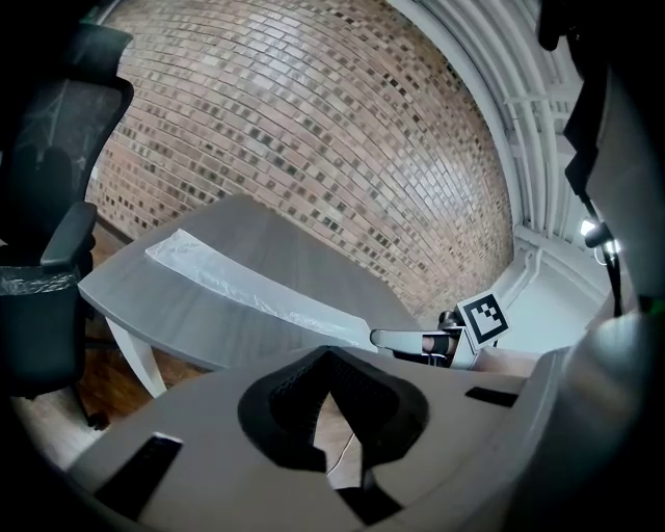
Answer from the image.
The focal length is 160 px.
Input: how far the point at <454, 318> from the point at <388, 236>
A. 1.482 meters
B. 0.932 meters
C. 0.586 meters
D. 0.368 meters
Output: B
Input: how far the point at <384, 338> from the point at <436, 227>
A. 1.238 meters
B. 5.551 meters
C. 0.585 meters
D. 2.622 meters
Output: A
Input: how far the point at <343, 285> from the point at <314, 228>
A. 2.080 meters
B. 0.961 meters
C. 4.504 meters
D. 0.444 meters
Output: D
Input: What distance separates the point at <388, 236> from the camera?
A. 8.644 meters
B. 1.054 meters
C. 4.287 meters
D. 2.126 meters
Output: B
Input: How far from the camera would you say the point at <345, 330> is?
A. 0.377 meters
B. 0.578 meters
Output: A
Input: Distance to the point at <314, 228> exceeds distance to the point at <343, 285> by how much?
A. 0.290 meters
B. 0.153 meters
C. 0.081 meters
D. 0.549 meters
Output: A
